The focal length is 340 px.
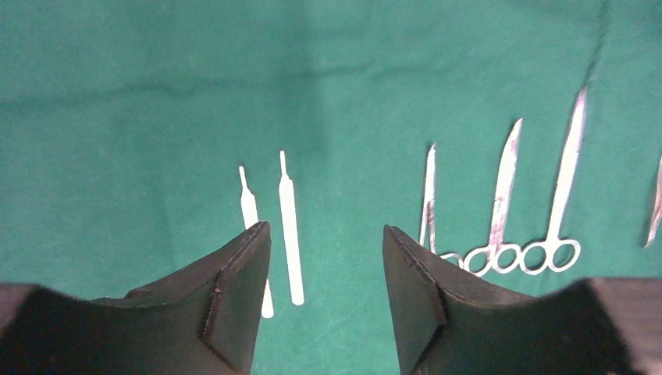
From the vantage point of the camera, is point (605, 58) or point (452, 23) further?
point (605, 58)

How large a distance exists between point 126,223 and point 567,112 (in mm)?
326

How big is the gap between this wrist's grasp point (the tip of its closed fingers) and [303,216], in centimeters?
9.5

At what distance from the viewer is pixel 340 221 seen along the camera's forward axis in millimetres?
250

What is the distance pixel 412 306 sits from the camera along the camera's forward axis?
9.5 cm

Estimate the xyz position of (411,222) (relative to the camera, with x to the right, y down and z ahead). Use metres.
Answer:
(0.063, 0.025, 0.262)

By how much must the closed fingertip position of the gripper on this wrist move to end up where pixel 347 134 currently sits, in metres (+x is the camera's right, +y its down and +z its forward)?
(0.013, -0.055, 0.078)

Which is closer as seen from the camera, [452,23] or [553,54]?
[452,23]

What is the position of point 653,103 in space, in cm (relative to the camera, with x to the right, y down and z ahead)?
(25.6, -6.8, 26.5)

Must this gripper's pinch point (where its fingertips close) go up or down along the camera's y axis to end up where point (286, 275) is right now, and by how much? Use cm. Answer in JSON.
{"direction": "down", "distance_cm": 4.7}

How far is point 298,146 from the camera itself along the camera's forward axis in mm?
224

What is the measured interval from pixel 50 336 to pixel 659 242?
45.0cm

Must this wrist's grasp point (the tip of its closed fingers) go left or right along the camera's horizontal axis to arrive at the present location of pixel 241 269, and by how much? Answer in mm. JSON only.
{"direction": "left", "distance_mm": 24}

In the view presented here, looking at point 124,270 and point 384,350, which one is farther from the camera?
point 384,350

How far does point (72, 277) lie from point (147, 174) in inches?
3.64

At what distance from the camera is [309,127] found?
22.1cm

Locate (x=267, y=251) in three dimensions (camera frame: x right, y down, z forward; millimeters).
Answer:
(-27, 26, 142)

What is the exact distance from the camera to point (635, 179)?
0.949 feet

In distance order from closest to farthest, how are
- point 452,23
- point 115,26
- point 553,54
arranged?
point 115,26 → point 452,23 → point 553,54

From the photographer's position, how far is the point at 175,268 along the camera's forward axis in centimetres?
23.8

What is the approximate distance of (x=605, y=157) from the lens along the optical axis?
27.5cm

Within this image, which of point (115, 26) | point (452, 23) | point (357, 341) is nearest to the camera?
point (115, 26)

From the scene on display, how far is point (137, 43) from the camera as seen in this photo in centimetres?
18.7

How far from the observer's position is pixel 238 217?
0.767 ft

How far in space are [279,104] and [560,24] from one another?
0.654ft

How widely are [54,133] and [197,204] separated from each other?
8.9 centimetres

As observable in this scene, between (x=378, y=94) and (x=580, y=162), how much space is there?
184 millimetres
